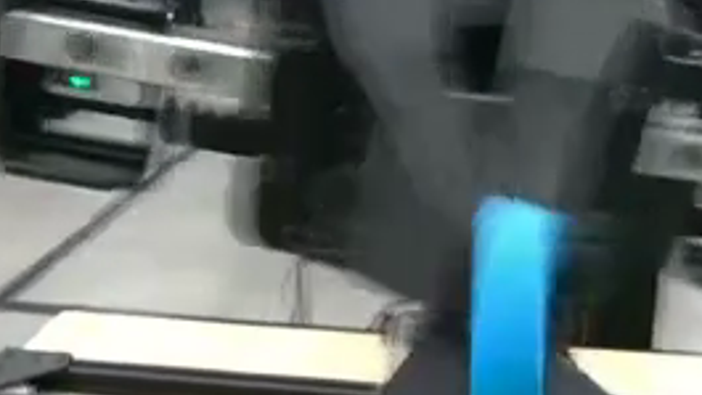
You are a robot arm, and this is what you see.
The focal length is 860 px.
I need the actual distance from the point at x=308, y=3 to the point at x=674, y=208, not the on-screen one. Around 0.081m.
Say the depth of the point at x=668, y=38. Around 0.149m.
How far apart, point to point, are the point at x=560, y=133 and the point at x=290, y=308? Around 2.537m.
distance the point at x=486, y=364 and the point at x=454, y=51 Around 0.070m.
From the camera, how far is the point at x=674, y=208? Around 0.166m.
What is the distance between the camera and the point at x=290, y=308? Around 2.627m.
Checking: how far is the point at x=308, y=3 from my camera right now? Around 0.147m.
